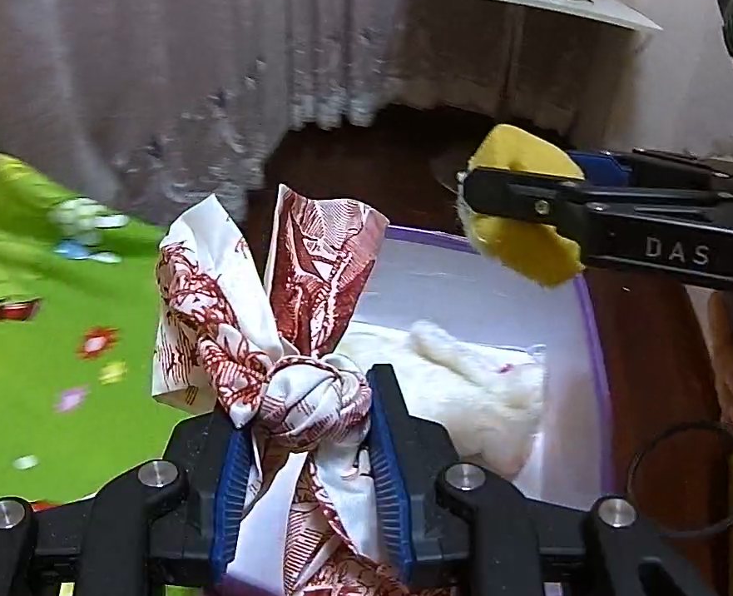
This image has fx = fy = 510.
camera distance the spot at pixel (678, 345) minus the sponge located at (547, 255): 102.2 cm.
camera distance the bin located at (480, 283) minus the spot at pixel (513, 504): 37.8 cm.
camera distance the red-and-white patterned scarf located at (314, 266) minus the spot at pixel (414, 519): 5.1 cm.
